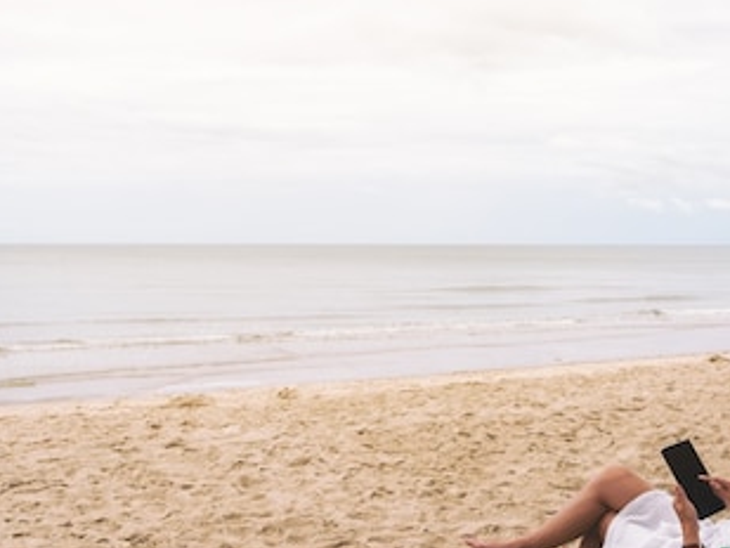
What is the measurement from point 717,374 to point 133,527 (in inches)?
302

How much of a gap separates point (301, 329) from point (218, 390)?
1014cm

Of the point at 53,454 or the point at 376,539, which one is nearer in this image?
the point at 376,539

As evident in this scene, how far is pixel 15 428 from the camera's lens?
8835 millimetres

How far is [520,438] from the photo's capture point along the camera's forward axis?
7748 mm

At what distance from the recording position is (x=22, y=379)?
1518cm

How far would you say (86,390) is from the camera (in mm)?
13791

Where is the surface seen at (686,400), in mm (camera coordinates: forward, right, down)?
(9209, 3108, 1219)

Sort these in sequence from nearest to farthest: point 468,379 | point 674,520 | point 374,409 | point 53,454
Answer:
point 674,520 < point 53,454 < point 374,409 < point 468,379

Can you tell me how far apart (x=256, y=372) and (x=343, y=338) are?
206 inches

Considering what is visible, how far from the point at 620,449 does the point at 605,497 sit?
4.11 m

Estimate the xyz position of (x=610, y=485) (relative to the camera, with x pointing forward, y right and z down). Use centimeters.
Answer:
(344, 88, 76)

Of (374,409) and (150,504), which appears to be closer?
(150,504)

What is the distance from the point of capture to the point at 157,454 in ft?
25.0

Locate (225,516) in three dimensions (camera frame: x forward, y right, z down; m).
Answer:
(5.88, -0.82, 1.44)

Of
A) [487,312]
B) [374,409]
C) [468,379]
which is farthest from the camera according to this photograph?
[487,312]

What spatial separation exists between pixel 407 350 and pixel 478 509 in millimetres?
12365

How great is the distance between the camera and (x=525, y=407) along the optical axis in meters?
9.11

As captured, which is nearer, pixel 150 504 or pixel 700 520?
pixel 700 520

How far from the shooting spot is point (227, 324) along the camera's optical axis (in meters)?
24.5

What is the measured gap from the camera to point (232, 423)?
8754 millimetres

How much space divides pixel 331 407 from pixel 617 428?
283 cm

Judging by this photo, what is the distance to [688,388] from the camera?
9.97m
